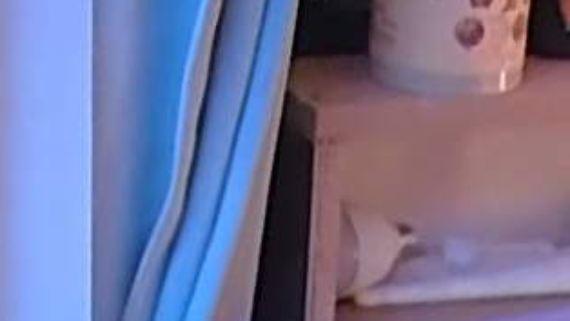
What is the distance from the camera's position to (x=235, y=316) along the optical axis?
0.693 m

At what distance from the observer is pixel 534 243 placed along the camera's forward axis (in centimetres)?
97.1

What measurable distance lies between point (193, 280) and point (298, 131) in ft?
0.360

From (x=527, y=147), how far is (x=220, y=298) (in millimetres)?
285

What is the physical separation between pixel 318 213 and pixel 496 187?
0.248 metres

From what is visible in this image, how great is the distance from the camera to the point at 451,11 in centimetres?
71.0

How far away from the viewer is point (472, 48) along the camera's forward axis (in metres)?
0.717

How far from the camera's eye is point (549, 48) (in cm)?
78.9

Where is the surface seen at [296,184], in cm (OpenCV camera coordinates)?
(0.6, 1.3, 69.2)

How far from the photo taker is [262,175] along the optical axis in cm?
65.8

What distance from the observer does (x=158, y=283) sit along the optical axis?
638 millimetres

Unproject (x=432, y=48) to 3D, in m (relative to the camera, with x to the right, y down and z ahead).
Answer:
(0.083, -0.063, 0.715)

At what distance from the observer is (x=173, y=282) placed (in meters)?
0.641

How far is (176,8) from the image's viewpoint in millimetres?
617

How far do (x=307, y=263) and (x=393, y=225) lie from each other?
7.59 inches

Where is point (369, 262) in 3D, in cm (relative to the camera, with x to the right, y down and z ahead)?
(5.9, 7.1, 89.4)
